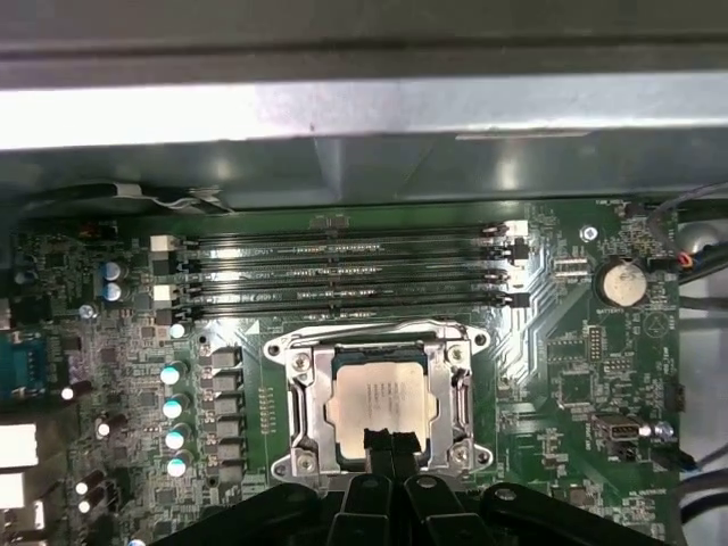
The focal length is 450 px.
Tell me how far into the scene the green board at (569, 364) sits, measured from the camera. 0.212 m
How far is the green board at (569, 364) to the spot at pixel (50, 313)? 0.241 m
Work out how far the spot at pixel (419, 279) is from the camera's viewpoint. 0.205 m
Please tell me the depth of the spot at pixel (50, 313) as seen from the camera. 0.202 m
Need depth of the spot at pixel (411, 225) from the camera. 0.205 m
